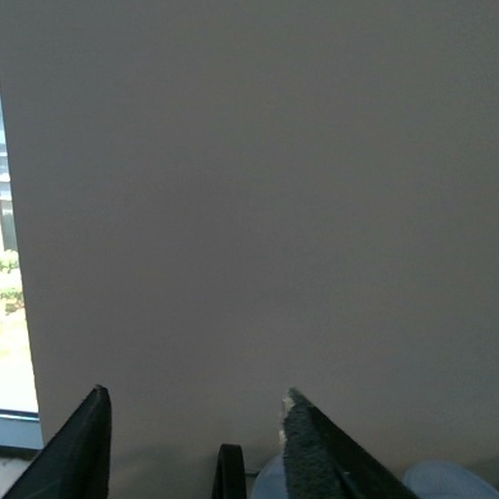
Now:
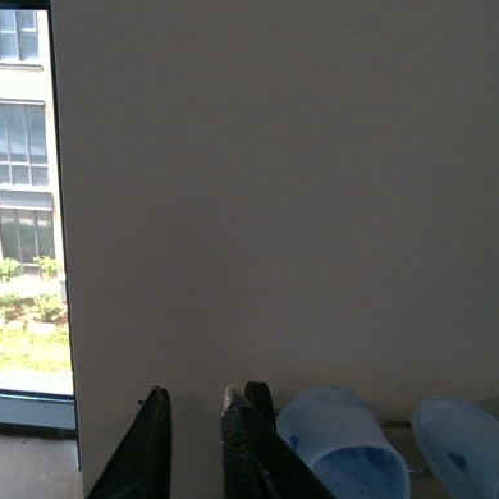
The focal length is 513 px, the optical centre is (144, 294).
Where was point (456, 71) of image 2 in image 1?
[459, 115]
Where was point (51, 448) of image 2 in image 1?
hidden
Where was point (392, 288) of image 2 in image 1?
[384, 346]
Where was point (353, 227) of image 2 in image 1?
[341, 281]
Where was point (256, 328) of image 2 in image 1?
[234, 383]
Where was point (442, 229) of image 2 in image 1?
[440, 285]
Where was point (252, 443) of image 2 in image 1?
on the gripper
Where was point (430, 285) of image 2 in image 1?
[426, 344]
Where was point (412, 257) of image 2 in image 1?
[407, 314]
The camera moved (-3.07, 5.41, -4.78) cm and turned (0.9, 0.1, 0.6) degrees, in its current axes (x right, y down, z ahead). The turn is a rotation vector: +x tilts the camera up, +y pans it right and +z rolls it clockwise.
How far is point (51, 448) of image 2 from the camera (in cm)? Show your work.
In image 1: hidden, so can't triangulate
Depth ~ 110.9 cm
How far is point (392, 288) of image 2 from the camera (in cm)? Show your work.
In image 1: (384, 346)
Lens distortion: small
Corrected for the turn = (384, 346) rotated by (-0.9, -0.1, -0.6) degrees = (384, 352)
Disparity in y = 352 - 288 = 64 px
Pixels from centre = 352 - 294 = 58 px
Depth = (focal length * move down - pixels from centre * move ahead) / disparity = (513 * 5.41 - 58 * (-4.78)) / 64 = (2775.33 - (-277.24)) / 64 = 3052.57 / 64 = 47.7 cm
